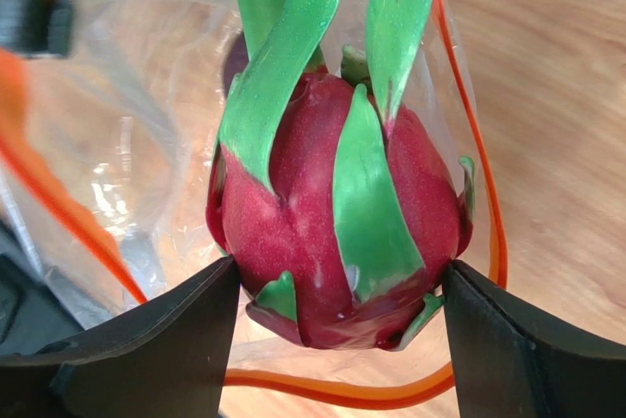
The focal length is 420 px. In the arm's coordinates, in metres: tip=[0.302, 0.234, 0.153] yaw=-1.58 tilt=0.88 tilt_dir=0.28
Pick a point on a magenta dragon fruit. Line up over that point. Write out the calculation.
Magenta dragon fruit: pixel (337, 206)
Where the gripper would land: (336, 267)
Offset right in the image ≈ 0.013 m
Offset up in the image ≈ 0.022 m
Image right, in the arm's axes = (cos(yaw), sin(yaw)) = (cos(-1.58), sin(-1.58)) = (-0.009, -1.000)
Image up, in the arm's axes = (-sin(yaw), cos(yaw)) = (1.000, -0.009)
Move = offset right * image right + offset up * image up = 0.013 * (-0.009, -1.000) + 0.022 * (1.000, -0.009) = (0.022, -0.013) m
Target = tip + move = (0.302, 0.234) + (0.022, -0.013) = (0.324, 0.221) m
Distance to move = sqrt(0.022^2 + (-0.013)^2) = 0.026 m
Lined up before moving (within 0.02 m)? 0.026 >= 0.02, so no
